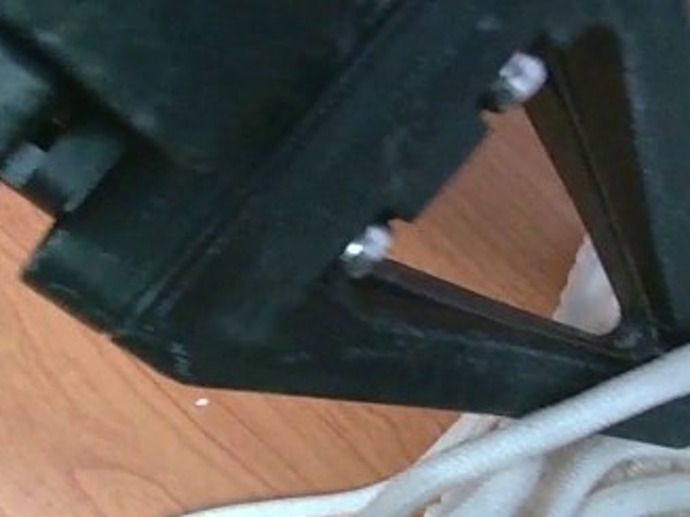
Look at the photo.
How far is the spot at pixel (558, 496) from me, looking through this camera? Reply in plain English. The camera is 10.8 centimeters from the spot at pixel (558, 496).
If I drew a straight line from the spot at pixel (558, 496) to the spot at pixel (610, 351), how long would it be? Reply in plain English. Roughly 2.1 centimeters in a straight line.
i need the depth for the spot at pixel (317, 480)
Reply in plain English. 17.6 centimeters from the camera.
